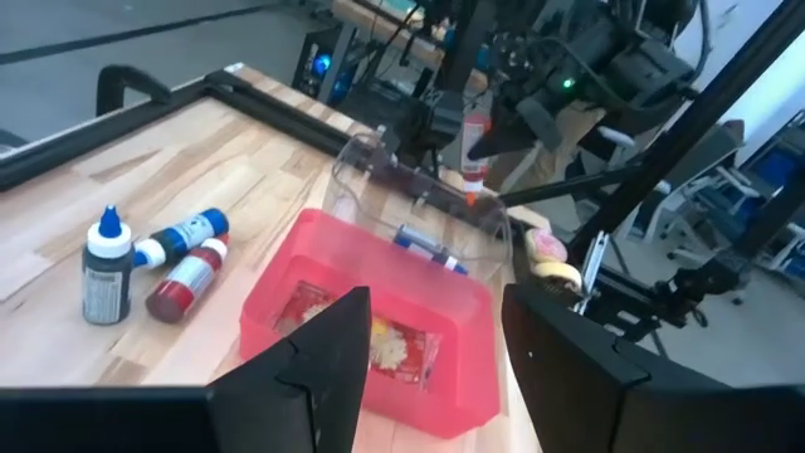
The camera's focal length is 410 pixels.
[INFO] distance, fingertips to the small bottle at (183, 287): 34.2 centimeters
